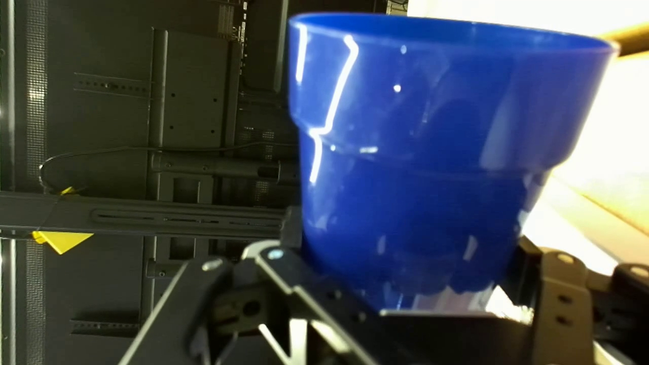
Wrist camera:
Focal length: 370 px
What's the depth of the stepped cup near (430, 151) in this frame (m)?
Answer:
Roughly 0.086 meters.
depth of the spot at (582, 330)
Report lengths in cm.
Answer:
I'd say 8.1 centimeters.
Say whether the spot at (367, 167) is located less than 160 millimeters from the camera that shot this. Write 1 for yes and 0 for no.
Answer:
1
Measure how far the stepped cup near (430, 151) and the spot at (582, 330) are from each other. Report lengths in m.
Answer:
Somewhere around 0.051 meters.
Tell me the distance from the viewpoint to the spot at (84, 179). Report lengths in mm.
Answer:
Depth: 894 millimeters.
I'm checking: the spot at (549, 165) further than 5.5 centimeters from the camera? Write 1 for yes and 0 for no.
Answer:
1
